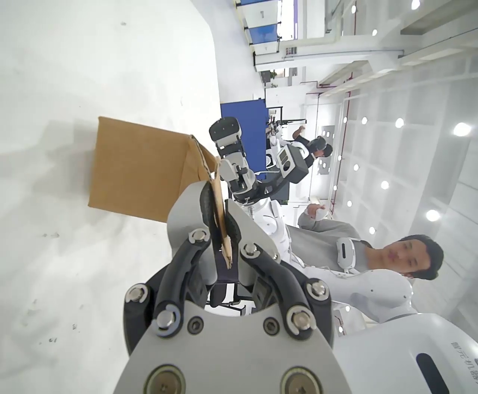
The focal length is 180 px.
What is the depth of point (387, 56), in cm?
400.6
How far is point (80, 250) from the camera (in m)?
0.168
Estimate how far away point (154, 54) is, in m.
0.270
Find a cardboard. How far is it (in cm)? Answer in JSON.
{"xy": [143, 167], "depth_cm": 15.8}
